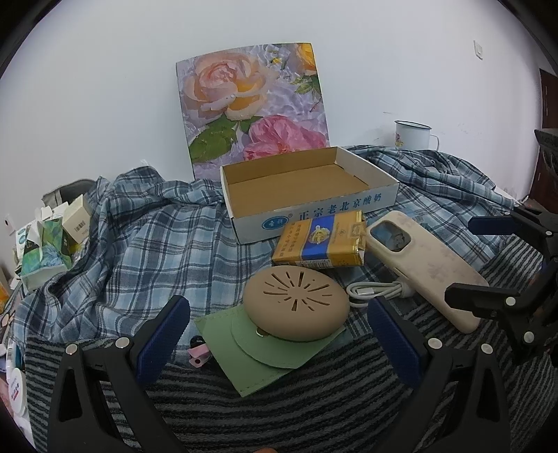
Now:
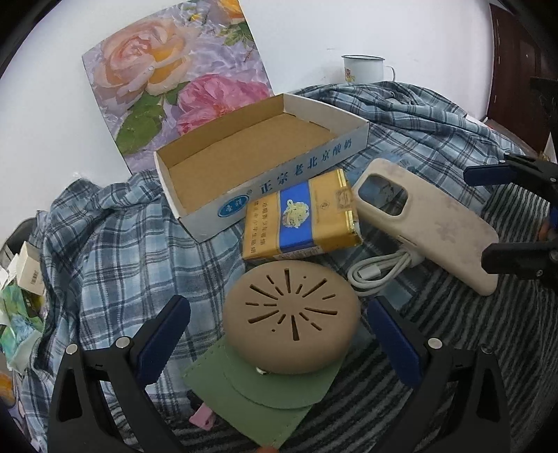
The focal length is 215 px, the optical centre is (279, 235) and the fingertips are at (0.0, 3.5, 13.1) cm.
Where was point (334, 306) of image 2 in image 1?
[328, 301]
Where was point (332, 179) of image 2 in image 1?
[352, 216]
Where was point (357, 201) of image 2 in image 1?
[368, 236]
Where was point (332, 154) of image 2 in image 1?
[362, 203]
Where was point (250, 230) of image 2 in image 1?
[283, 241]
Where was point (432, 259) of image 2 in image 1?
[420, 292]
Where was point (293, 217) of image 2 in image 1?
[316, 237]
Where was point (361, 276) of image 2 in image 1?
[357, 292]
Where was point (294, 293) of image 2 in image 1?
[302, 287]
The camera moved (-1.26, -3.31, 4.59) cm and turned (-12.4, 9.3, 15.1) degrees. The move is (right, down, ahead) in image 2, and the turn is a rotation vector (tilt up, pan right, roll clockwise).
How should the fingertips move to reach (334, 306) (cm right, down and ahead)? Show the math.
In image 1: (328, 301)
Lens distortion: small
Corrected for the turn = (328, 301) rotated by (12.4, -9.3, -15.1) degrees = (300, 242)
Shift in y = 242 − 306 = -64 px
Pixels from centre = 242 − 235 = 7 px
Depth = (focal length × move down − pixels from centre × move ahead) ÷ shift = (215 × (-3.31) − 7 × 4.59) ÷ (-64) = (-711.65 − 32.13) ÷ (-64) = -743.78 ÷ (-64) = 11.6 cm
Right of the camera ≈ 3.2 cm
Down from the camera ≈ 4.1 cm
Offset = (right, down, depth) − fingertips = (3.2, 4.1, 11.6) − (0.0, 3.5, 13.1) = (3.2, 0.6, -1.5) cm
Between the fingers? maybe
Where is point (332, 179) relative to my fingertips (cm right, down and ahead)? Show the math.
In image 1: (352, 216)
Lens distortion: small
Corrected for the turn = (352, 216) rotated by (12.4, -9.3, -15.1) degrees = (304, 155)
Shift in x = 304 − 332 = -28 px
Pixels from centre = 304 − 279 = 25 px
Depth = (focal length × move right − pixels from centre × move ahead) ÷ shift = (215 × (-1.26) − 25 × 4.59) ÷ (-28) = (-270.9 − 114.75) ÷ (-28) = -385.65 ÷ (-28) = 13.8 cm
Right of the camera ≈ 3.6 cm
Down from the camera ≈ -3.8 cm
Offset = (right, down, depth) − fingertips = (3.6, -3.8, 13.8) − (0.0, 3.5, 13.1) = (3.6, -7.3, 0.7) cm
Between the fingers? no
